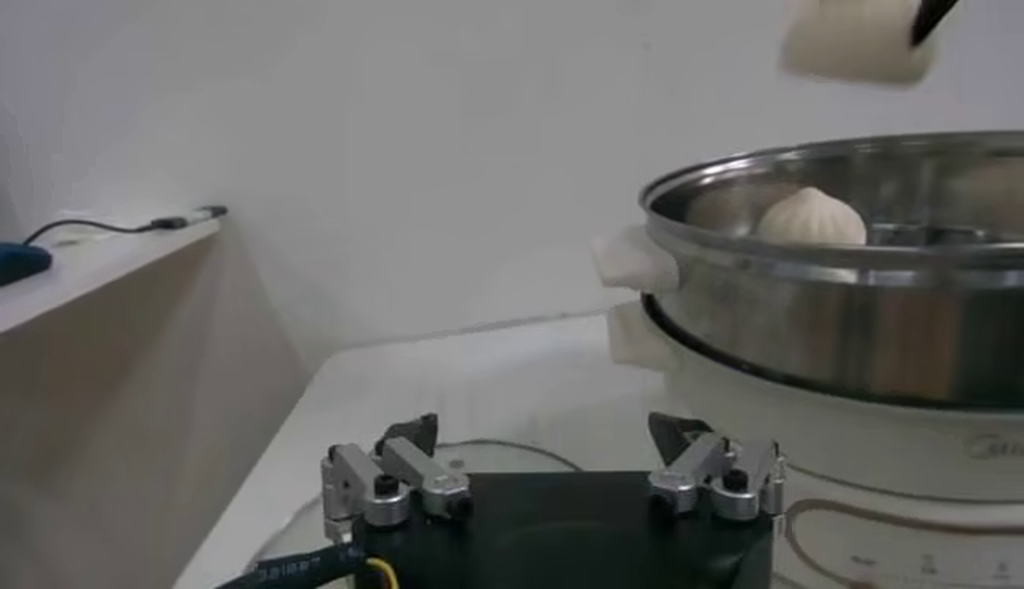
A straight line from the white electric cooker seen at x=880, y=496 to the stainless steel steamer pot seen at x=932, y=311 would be 102 mm long.
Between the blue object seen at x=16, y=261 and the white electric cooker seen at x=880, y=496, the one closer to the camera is the white electric cooker.
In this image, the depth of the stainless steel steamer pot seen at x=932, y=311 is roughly 210 mm.
